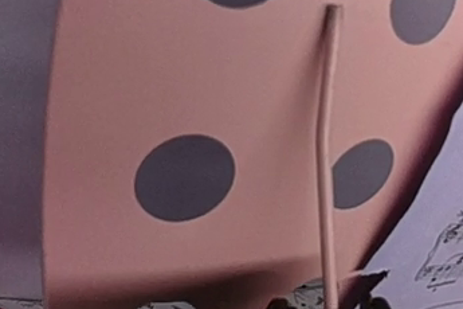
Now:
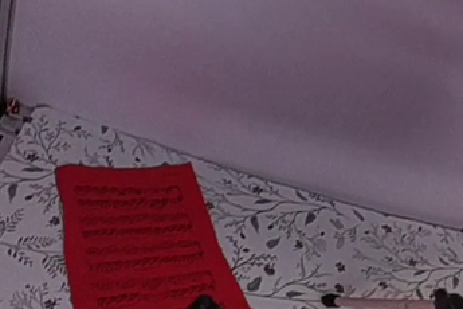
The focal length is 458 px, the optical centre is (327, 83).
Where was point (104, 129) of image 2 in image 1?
out of view
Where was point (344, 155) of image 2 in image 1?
hidden
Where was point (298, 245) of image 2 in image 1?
out of view
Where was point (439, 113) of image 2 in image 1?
hidden
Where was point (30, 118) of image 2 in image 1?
out of view
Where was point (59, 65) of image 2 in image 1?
out of view
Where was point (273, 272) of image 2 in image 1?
out of view
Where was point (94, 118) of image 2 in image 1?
out of view
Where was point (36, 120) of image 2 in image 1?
out of view
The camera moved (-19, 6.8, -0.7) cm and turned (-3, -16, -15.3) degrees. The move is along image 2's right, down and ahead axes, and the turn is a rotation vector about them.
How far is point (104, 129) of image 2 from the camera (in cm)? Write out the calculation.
Match in image 1: out of view, so can't triangulate
Depth by eye ≈ 63.4 cm
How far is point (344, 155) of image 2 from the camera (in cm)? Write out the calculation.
Match in image 1: hidden, so can't triangulate
Depth by eye ≈ 72.1 cm
